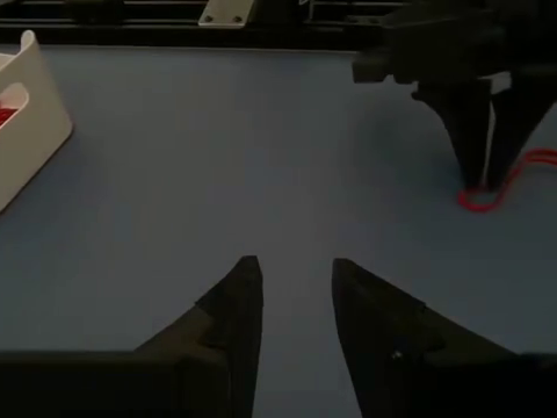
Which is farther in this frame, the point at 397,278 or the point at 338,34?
the point at 338,34

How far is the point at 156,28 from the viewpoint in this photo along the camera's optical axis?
38.8cm

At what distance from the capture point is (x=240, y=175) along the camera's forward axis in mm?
283

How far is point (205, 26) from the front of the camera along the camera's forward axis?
1.240ft

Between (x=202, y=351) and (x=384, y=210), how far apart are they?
0.724 ft

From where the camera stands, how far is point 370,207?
0.857ft

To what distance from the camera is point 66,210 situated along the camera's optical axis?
27.0cm

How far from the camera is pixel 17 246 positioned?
9.96 inches

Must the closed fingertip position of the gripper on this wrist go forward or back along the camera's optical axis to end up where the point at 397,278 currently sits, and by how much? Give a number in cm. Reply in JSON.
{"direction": "forward", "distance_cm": 12.0}

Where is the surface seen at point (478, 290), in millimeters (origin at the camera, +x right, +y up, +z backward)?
(117, -48, -223)

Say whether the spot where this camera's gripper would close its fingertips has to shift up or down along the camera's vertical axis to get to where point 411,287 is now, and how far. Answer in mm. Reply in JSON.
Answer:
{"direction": "down", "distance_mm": 27}

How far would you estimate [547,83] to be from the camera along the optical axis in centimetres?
20.7

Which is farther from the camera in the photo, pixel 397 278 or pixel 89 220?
pixel 89 220

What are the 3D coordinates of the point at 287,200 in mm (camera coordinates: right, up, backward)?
(6, 6, -268)

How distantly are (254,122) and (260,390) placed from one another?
209mm

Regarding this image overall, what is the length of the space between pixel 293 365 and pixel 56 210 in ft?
0.666

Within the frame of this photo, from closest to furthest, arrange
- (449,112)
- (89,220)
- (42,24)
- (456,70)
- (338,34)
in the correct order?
(456,70), (449,112), (89,220), (338,34), (42,24)

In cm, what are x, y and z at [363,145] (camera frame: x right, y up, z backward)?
(6.6, 4.9, -29.7)

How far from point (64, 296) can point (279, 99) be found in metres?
0.229

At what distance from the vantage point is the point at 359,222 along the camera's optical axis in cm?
25.4

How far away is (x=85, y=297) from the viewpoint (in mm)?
229

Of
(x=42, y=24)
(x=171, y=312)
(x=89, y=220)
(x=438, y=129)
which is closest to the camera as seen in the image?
(x=171, y=312)

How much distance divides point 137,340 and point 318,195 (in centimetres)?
15.0

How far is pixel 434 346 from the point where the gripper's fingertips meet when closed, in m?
0.052

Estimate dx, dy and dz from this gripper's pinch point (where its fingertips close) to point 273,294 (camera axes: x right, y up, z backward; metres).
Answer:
(-0.010, -0.031, -0.116)

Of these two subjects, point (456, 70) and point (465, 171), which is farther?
point (465, 171)

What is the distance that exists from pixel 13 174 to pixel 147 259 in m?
0.127
